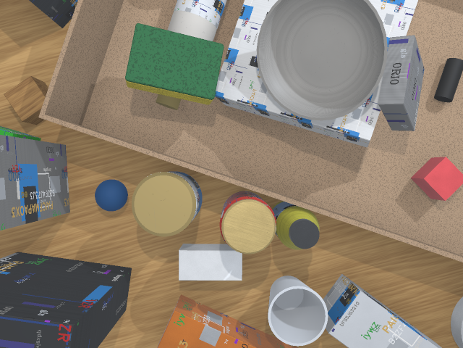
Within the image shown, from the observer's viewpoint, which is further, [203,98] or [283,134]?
[283,134]

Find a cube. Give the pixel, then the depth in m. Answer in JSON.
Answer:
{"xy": [28, 99], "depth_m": 0.552}

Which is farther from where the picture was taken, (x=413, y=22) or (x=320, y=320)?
(x=413, y=22)

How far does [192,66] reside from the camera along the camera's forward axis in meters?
0.50

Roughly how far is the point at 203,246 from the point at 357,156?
244mm

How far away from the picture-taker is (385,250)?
1.955 feet

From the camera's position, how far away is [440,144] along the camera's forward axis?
0.59 metres

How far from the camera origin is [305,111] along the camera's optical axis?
0.50m

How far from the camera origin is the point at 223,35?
591mm

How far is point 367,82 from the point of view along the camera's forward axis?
459mm

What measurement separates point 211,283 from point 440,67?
43.5 cm

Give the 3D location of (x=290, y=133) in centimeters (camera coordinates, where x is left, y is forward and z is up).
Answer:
(-8.1, 59.2, 5.6)

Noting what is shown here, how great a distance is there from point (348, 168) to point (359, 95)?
15.0 cm

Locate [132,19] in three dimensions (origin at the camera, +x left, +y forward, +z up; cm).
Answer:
(13.6, 59.0, 21.3)

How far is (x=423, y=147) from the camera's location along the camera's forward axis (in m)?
0.59

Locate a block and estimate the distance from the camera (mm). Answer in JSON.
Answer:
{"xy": [438, 178], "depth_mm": 552}

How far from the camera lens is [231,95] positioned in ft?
1.74

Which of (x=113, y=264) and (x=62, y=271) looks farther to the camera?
(x=113, y=264)

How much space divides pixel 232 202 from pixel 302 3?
0.754ft
